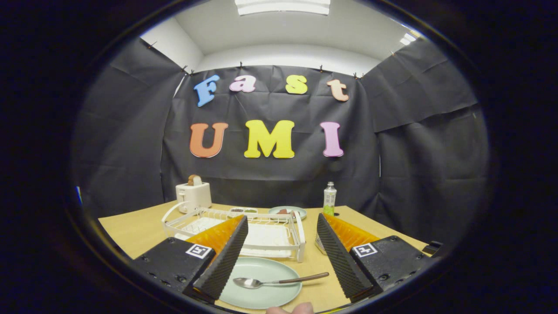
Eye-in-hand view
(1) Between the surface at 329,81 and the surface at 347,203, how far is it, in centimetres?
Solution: About 124.6 cm, straight-line.
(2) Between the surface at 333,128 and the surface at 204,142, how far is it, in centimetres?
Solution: About 98.5 cm, straight-line.
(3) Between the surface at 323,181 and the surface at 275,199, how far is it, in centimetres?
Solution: About 36.4 cm, straight-line.
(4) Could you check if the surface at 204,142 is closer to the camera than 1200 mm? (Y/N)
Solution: Y.
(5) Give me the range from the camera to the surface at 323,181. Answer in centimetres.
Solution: Approximately 95.8 cm.
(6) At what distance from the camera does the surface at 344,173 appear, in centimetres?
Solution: Depth: 97.5 cm.
